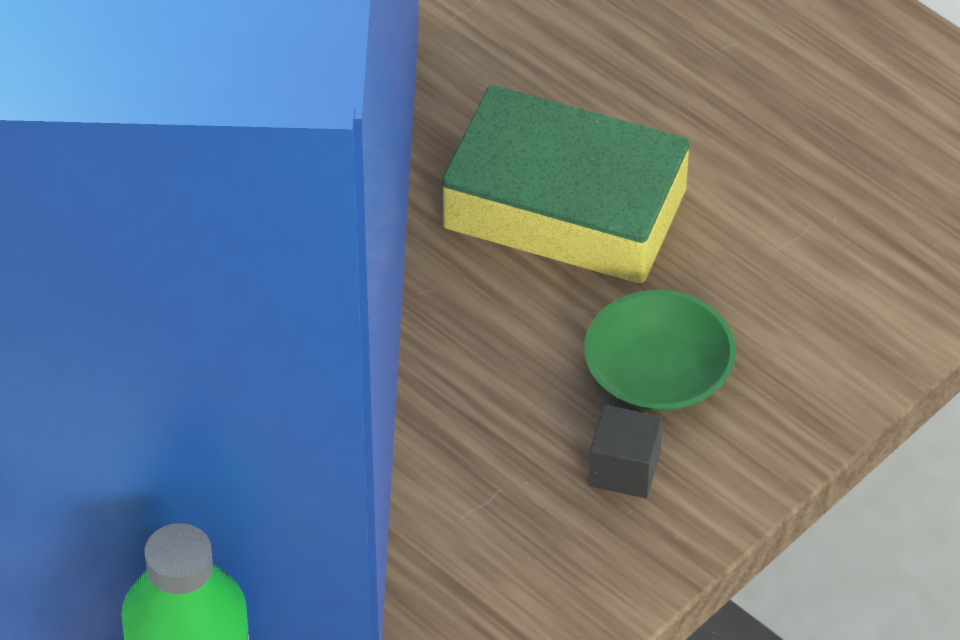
What distance separates the point at 5,10 from the camera? -> The depth is 1.69 meters.
Straight-line distance, the sponge @ 565,183 to the cube @ 625,451? -> approx 0.17 meters
Estimate the real-world distance between the bowl @ 660,350 and the point at 672,143. -> approx 0.12 meters
